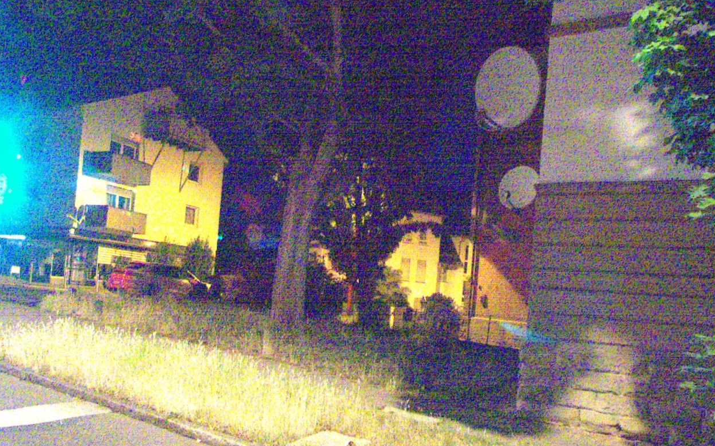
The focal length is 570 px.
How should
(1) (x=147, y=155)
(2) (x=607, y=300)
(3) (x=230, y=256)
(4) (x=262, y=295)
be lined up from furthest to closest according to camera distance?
(3) (x=230, y=256)
(1) (x=147, y=155)
(4) (x=262, y=295)
(2) (x=607, y=300)

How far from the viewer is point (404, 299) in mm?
41549

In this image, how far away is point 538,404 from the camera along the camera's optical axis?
23.3ft

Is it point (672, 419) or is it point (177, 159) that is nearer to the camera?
point (672, 419)

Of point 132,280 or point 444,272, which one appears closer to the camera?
point 132,280

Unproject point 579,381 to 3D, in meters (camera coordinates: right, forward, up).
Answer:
(2.70, 6.90, -1.87)

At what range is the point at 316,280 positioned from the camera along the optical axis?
20682mm

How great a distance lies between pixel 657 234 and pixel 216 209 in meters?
33.7

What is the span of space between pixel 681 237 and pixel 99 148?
29.4 meters

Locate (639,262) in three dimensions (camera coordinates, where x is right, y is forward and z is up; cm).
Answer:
(333, 687, -46)

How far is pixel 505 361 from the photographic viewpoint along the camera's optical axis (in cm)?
1321

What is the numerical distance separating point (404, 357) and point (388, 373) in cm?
162

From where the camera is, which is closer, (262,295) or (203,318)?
(203,318)

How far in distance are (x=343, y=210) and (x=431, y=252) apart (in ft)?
70.7

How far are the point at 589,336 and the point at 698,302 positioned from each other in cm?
119

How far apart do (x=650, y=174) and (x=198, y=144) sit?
98.4 feet

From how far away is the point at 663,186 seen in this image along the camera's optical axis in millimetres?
6886

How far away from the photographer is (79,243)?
3031cm

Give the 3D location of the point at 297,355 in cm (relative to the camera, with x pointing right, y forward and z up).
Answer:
(-107, 978, -225)

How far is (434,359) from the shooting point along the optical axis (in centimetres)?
1130

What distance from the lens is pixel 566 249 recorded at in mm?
7270

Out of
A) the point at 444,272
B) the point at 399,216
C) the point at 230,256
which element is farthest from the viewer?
the point at 230,256

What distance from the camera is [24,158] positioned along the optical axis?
31388mm
